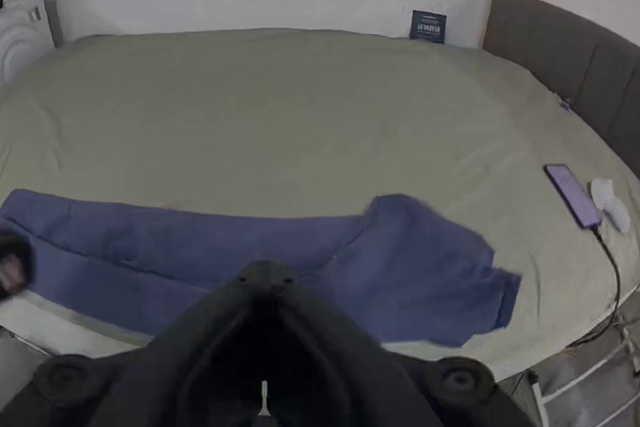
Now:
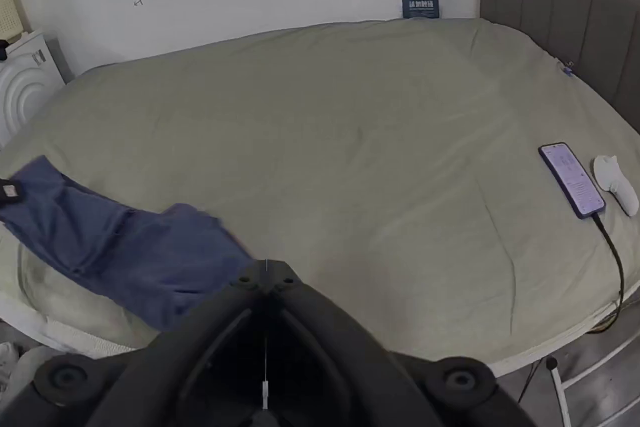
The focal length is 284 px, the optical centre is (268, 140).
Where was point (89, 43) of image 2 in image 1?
[88, 10]
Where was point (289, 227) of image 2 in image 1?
[324, 214]
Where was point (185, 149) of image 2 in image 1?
[198, 123]
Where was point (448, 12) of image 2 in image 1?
[453, 39]
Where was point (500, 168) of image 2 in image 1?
[512, 180]
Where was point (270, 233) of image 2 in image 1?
[304, 218]
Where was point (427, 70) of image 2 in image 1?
[440, 87]
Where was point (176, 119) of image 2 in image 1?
[186, 94]
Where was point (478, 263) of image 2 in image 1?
[503, 261]
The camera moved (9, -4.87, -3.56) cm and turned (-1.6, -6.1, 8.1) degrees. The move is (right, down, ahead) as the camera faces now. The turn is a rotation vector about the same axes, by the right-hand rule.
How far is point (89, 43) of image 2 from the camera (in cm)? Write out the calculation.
Match in image 1: (88, 10)
Lens distortion: too large to triangulate
Depth ~ 131.8 cm
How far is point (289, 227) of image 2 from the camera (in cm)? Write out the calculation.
Match in image 1: (324, 214)
Lens distortion: small
Corrected for the turn = (324, 214) rotated by (1.6, 6.1, -8.1) degrees = (365, 197)
Disparity in x = 365 - 289 = 76 px
Pixels from centre = 365 - 268 = 97 px
Depth = (focal length * move right - pixels from centre * move ahead) / disparity = (284 * 9 - 97 * (-3.56)) / 76 = (2556 - (-345.32)) / 76 = 2901.32 / 76 = 38.2 cm
